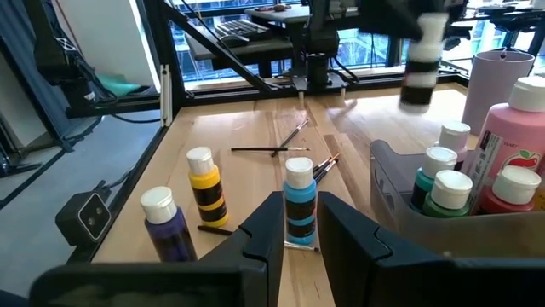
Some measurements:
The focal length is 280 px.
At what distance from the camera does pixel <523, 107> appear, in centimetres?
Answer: About 23.4 cm.
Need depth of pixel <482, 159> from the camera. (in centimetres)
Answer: It's about 26.5 cm away.
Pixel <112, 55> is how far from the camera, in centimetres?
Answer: Approximately 333.2 cm.
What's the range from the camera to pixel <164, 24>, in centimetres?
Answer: 60.3 cm from the camera.
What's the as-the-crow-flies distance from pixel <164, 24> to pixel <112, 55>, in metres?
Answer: That's roughly 3.377 m.
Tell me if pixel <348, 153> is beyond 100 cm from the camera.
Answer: Nope
